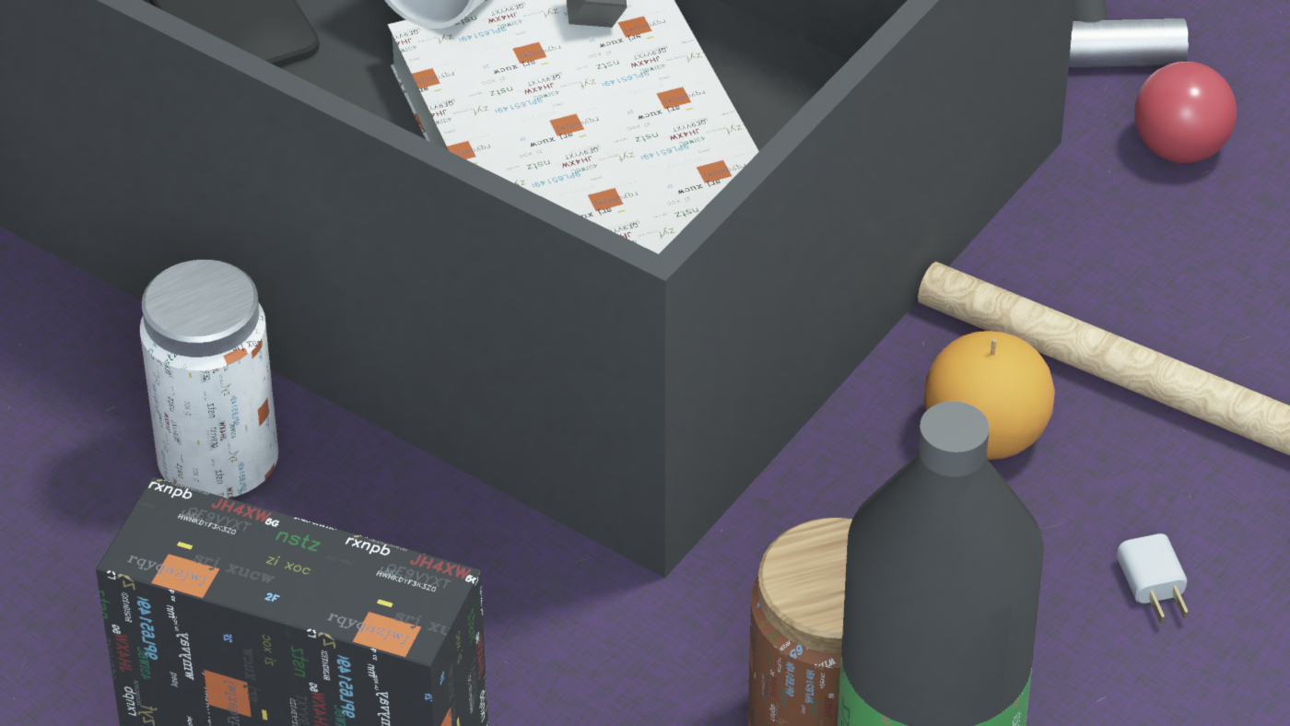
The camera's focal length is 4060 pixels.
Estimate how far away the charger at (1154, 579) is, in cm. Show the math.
Real span ≈ 2.9 cm
Opposite edges: (1131, 590), (1182, 568)
Span in the image = √((1182 − 1131)² + (590 − 568)²) = 56 px
Depth = focal length × real span / span in the image = 4060 × 2.9 / 56 = 210.2 cm
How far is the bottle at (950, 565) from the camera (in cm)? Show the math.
Real span ≈ 8.7 cm
Opposite edges: (846, 560), (1041, 571)
Span in the image = √((1041 − 846)² + (571 − 560)²) = 195 px
Depth = focal length × real span / span in the image = 4060 × 8.7 / 195 = 181.1 cm
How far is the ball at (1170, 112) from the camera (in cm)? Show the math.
Real span ≈ 5.7 cm
Opposite edges: (1134, 112), (1236, 112)
Span in the image = 1236 − 1134 = 102 px
Depth = focal length × real span / span in the image = 4060 × 5.7 / 102 = 226.9 cm
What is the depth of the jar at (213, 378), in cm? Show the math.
Real span ≈ 6.3 cm
Opposite edges: (148, 386), (270, 372)
Span in the image = √((270 − 148)² + (386 − 372)²) = 123 px
Depth = focal length × real span / span in the image = 4060 × 6.3 / 123 = 208.0 cm
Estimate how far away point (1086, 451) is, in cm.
216.9
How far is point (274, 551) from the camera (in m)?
1.833
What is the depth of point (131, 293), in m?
2.249
